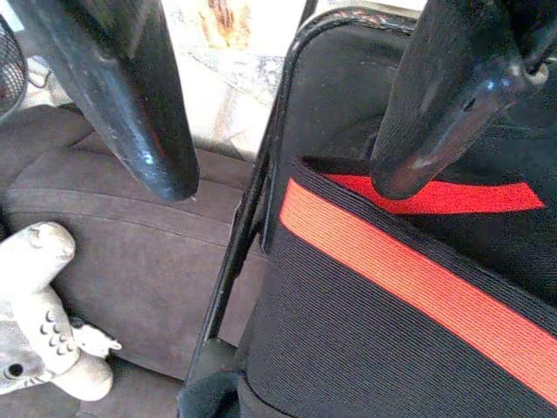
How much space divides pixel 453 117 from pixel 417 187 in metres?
0.029

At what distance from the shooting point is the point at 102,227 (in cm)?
55.9

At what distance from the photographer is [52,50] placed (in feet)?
0.183

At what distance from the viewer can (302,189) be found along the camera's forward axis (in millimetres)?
108

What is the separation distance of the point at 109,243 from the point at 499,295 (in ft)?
1.891

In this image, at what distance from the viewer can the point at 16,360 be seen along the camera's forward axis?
60.3 centimetres

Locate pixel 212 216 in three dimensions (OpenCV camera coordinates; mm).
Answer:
(-113, 5, 593)

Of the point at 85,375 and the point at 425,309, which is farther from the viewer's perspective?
the point at 85,375

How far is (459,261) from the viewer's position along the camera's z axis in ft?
0.326

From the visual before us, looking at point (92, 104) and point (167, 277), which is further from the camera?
point (167, 277)

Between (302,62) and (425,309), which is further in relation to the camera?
(302,62)

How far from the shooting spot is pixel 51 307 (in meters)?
0.615

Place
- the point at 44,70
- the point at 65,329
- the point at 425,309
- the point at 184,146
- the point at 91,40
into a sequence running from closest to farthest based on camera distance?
the point at 91,40 → the point at 184,146 → the point at 425,309 → the point at 65,329 → the point at 44,70

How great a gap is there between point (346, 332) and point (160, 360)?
751mm

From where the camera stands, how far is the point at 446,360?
10.6 centimetres

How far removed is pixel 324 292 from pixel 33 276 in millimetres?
596

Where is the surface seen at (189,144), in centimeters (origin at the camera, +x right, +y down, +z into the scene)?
(-2.2, -1.7, 8.6)

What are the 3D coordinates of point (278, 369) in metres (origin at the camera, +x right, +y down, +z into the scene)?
(0.000, 0.056, 0.123)

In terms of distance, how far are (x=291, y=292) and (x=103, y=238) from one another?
530 millimetres

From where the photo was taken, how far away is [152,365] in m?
0.785

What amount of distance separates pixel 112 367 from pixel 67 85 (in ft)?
3.012

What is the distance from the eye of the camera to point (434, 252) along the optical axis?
10.1cm

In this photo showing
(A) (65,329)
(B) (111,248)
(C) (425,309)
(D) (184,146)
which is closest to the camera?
(D) (184,146)
